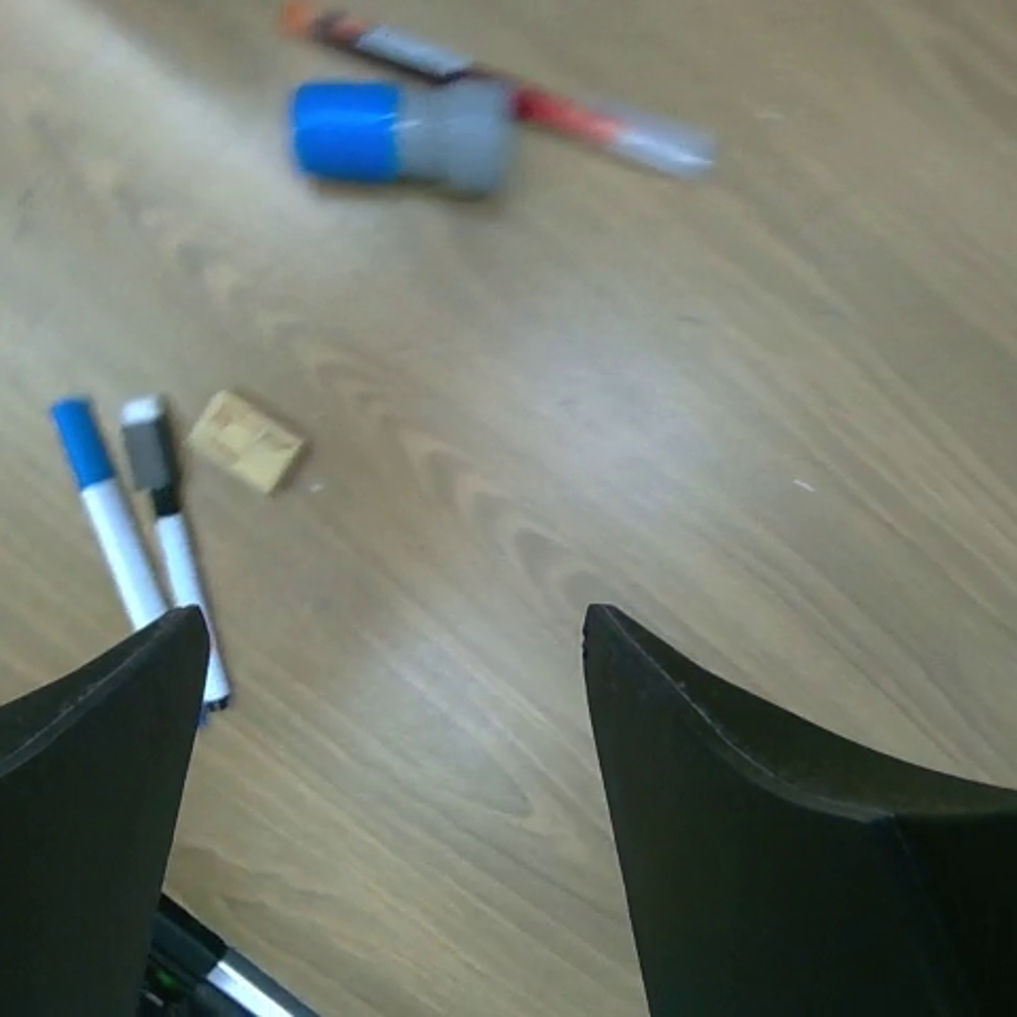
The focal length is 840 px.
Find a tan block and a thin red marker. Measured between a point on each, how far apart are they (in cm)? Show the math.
Tan block: pixel (246, 443), depth ≈ 27.5 cm
Thin red marker: pixel (558, 109), depth ≈ 26.5 cm
Gap in the image plane ≈ 14.7 cm
Depth gap = 27.5 − 26.5 = 1.0 cm
Distance = √(gap in the image plane² + depth gap²) = √(14.7² + 1.0²) = 14.7 cm
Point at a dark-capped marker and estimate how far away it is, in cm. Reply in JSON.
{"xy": [170, 541], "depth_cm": 28.4}
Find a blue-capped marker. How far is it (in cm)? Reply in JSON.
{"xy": [106, 520], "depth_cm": 28.2}
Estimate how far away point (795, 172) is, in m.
0.27
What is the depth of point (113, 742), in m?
0.10
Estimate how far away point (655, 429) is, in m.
0.29
